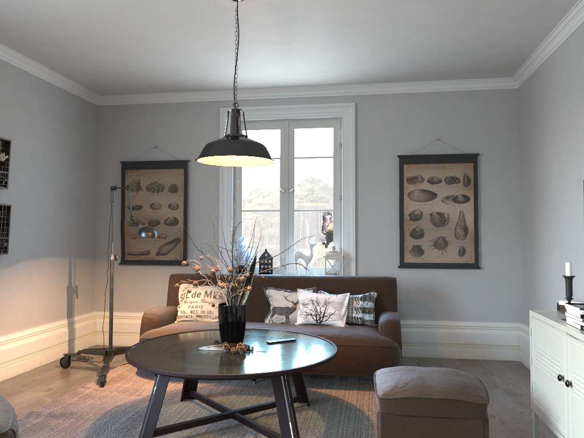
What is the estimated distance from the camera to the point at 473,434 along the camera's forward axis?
8.03 feet

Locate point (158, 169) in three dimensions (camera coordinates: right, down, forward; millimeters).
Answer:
(-1451, -506, 5488)

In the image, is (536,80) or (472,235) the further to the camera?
(472,235)

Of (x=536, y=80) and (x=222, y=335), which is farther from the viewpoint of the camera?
(x=536, y=80)

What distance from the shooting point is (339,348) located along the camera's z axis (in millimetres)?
3832

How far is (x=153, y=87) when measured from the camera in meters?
5.28

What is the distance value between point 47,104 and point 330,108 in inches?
109

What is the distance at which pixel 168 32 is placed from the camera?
12.6 feet

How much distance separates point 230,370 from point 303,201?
2.89 m

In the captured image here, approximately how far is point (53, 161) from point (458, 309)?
4200 millimetres

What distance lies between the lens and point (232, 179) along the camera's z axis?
5.39 metres

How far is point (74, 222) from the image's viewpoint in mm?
5225

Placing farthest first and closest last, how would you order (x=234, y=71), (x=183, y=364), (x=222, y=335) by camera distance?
(x=234, y=71) → (x=222, y=335) → (x=183, y=364)

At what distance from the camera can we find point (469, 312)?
4.97m

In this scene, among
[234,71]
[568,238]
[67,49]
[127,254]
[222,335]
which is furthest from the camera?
[127,254]

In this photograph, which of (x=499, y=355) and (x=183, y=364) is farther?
(x=499, y=355)

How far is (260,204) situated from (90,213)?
6.15ft

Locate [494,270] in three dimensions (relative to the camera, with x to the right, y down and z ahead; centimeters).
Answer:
(198, 54, 495)

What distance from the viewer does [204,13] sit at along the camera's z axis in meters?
3.52

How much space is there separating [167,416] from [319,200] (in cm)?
271

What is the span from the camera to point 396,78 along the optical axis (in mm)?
4978

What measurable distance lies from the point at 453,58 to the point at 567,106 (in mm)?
1080

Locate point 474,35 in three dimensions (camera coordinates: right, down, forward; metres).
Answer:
(1.40, -1.39, 3.89)
